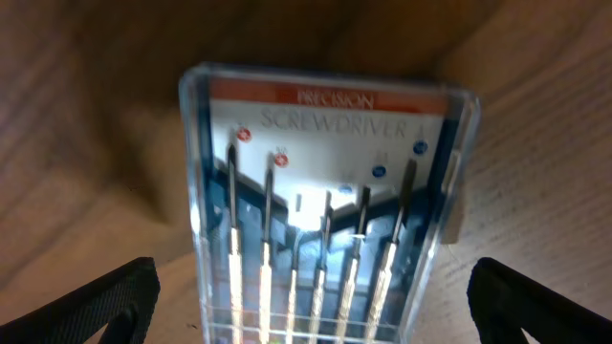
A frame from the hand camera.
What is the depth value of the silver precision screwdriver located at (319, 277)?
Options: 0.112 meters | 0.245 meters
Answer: 0.112 meters
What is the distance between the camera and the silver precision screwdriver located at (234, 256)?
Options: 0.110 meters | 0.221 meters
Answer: 0.110 meters
